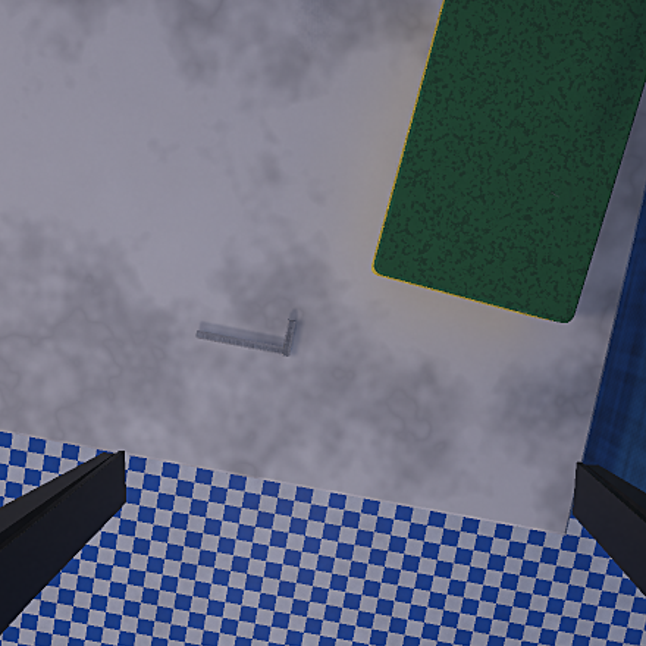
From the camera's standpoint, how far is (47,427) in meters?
0.206

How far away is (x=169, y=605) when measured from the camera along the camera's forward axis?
3.363ft

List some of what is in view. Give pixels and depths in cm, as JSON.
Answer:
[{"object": "sponge", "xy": [517, 135], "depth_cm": 15.0}, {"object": "hex key", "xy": [253, 344], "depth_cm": 19.3}]

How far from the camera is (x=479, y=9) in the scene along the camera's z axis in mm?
147

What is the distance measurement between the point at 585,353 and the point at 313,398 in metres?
0.120

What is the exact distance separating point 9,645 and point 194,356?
50.63 inches

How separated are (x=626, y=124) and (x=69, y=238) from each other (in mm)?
222

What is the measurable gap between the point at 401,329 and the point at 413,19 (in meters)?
0.128

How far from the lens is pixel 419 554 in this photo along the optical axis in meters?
0.975

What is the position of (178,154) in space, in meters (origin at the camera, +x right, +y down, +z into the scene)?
(-0.061, -0.071, 0.191)

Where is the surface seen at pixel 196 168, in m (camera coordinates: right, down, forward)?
(-0.054, -0.066, 0.191)

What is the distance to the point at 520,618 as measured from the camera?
0.974 m

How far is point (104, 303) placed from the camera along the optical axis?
0.199 m

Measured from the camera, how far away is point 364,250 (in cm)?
18.9

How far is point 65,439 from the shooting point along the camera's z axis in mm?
206
